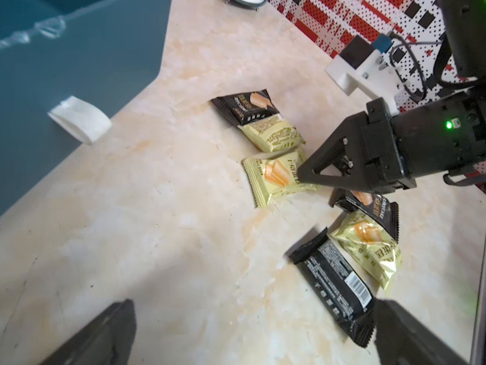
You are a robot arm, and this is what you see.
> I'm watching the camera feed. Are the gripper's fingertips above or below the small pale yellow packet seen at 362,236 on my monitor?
below
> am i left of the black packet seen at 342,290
yes
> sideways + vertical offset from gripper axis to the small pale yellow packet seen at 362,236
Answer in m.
0.112 m right / 0.090 m down
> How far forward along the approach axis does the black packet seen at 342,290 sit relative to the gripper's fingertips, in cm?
9.8 cm
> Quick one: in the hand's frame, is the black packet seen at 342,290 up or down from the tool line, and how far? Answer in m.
0.107 m down
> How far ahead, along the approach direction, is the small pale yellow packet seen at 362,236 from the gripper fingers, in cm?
14.3 cm
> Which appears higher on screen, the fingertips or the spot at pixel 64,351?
the fingertips
